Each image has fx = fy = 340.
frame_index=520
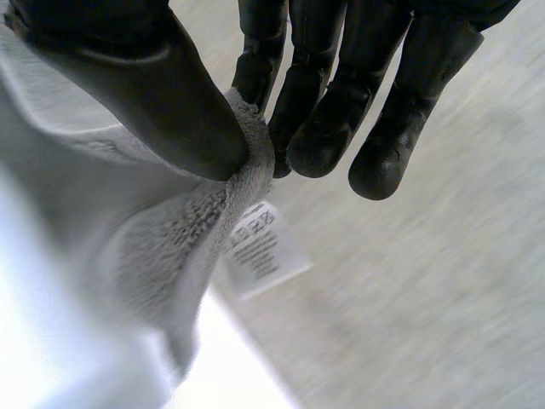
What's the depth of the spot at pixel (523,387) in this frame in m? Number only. 0.478
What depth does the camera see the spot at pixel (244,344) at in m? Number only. 0.608
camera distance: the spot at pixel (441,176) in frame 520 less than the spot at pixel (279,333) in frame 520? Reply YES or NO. YES
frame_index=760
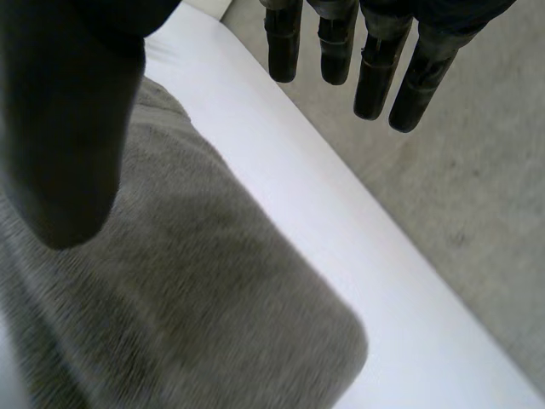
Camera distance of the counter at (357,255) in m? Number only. 0.461
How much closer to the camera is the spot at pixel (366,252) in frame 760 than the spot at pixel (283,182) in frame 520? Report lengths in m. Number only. 0.118
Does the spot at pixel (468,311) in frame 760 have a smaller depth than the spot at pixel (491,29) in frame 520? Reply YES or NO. NO
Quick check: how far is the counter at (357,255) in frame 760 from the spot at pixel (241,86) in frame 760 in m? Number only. 0.375
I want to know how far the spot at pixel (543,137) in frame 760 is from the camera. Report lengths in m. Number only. 0.527
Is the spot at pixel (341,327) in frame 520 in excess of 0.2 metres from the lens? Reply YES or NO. YES
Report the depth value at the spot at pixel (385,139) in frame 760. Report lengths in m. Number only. 0.671
